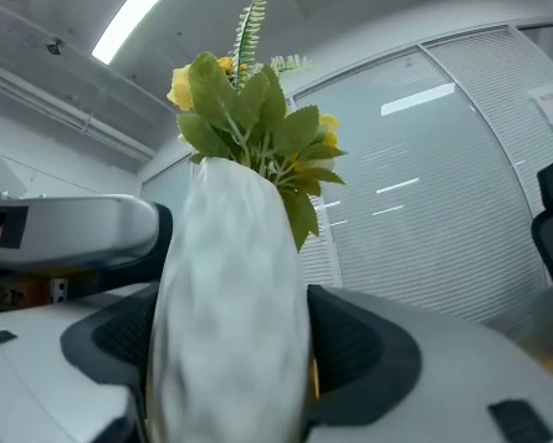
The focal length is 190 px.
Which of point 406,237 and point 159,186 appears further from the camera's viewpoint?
point 159,186

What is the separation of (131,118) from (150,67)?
0.786 metres

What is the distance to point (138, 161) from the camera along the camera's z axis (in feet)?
7.383

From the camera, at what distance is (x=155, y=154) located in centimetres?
208.2

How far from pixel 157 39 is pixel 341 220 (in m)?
2.706

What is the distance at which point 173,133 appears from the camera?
199.1cm

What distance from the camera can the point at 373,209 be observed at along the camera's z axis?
0.934 meters

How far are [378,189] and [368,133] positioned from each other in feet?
1.149

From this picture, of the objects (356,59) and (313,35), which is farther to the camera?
(313,35)

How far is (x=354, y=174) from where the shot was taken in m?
1.007

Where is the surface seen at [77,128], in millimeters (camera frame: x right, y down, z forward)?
(-2232, -1008, 1234)

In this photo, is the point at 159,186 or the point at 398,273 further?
the point at 159,186

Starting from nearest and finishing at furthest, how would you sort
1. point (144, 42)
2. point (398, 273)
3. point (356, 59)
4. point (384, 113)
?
point (398, 273) → point (384, 113) → point (356, 59) → point (144, 42)

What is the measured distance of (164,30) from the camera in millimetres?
1231

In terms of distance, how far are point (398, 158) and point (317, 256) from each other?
0.675 m

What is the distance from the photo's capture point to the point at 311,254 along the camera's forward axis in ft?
3.344

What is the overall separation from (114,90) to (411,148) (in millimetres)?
3084

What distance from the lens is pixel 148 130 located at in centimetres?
219.6

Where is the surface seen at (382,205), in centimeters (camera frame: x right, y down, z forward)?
(53.5, -6.7, 91.9)

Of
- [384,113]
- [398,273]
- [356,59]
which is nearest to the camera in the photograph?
[398,273]

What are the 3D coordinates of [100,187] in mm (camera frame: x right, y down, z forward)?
(-2206, -374, 1704)

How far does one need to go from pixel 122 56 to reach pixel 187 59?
2.874ft

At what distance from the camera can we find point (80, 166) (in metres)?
1.499
